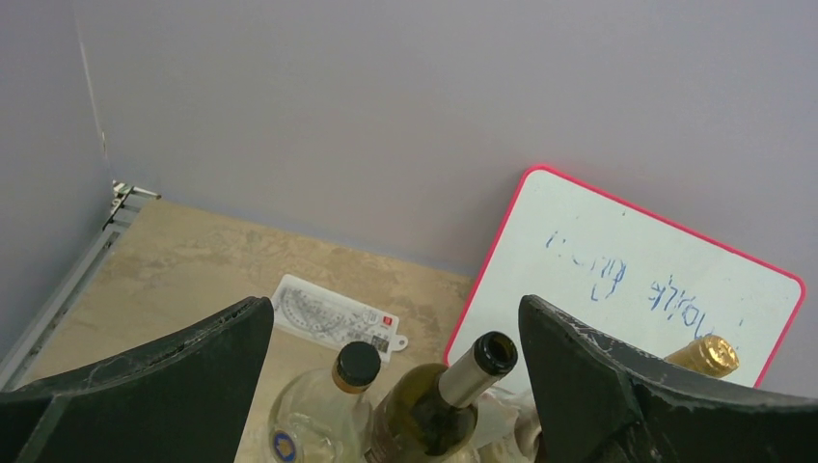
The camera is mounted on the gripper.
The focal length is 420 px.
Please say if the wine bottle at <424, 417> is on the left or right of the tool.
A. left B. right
B
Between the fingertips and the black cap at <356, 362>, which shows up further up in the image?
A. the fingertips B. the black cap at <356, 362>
A
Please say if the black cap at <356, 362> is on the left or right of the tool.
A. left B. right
A
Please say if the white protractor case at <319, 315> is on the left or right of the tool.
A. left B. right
A
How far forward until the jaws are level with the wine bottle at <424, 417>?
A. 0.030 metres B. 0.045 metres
A
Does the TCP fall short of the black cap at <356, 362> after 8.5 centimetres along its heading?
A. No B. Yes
A
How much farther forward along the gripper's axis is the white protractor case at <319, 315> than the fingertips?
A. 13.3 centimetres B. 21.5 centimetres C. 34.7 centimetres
B
